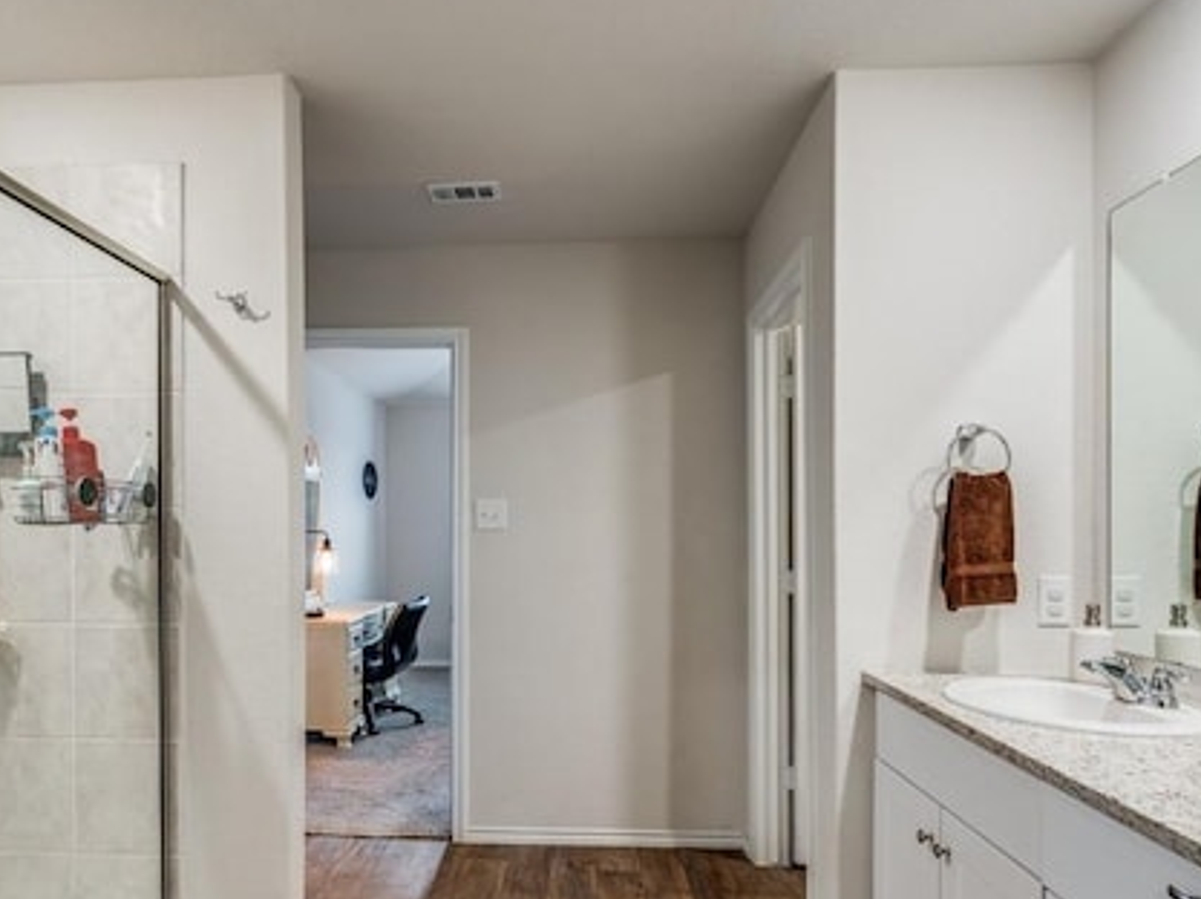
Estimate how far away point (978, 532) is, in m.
1.955
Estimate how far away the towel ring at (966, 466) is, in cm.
203.9
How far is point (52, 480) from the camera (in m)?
1.874
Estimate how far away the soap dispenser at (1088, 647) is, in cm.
184.1
